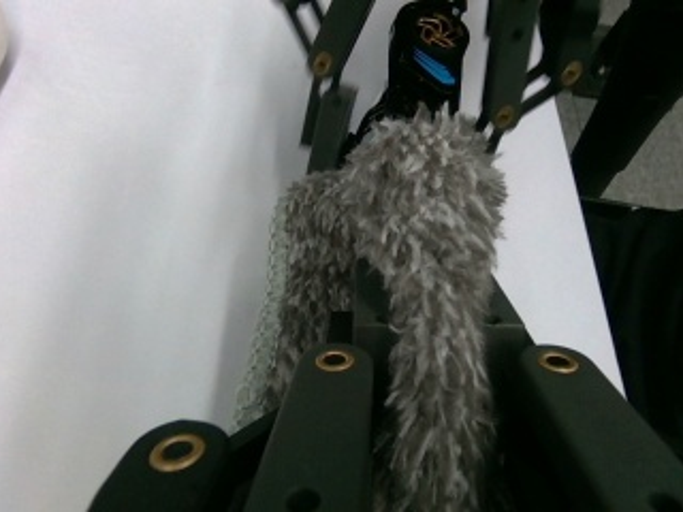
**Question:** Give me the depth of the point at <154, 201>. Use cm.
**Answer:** About 19.1 cm.

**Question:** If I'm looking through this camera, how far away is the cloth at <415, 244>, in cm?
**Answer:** About 6.8 cm.

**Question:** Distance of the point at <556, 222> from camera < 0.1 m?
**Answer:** No.

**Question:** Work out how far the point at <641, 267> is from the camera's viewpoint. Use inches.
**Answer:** About 11.6 in.

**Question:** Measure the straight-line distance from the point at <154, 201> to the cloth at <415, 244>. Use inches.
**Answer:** About 5.9 in.

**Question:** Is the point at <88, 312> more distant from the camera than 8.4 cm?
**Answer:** Yes.

